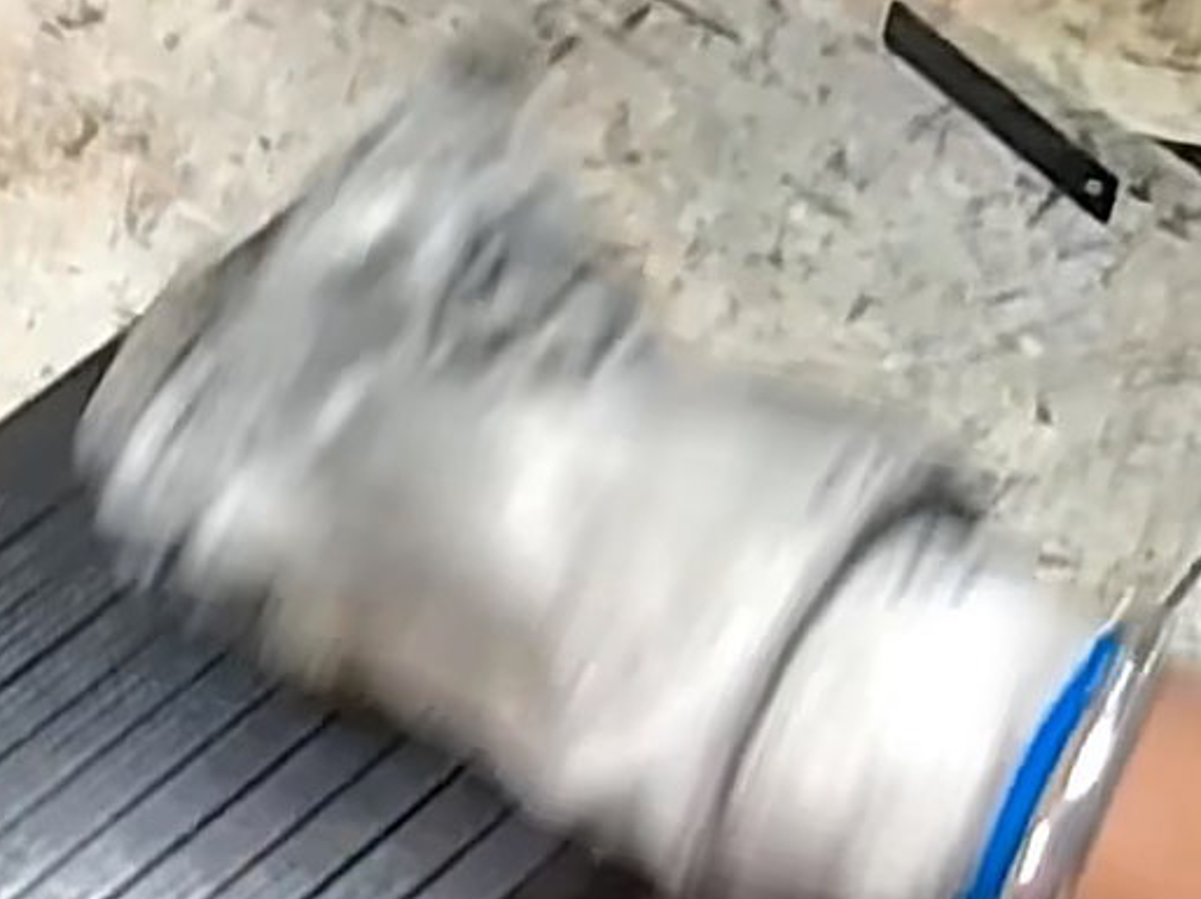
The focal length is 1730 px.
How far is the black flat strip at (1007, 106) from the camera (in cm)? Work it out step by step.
Edge pixels: (885, 16), (1115, 208)
Physical size ≈ 9.5 cm
Apparent size = √((1115 - 885)² + (208 - 16)²) = 300 px
Depth = focal length · physical size / apparent size = 1730 · 9.5 / 300 = 54.8 cm
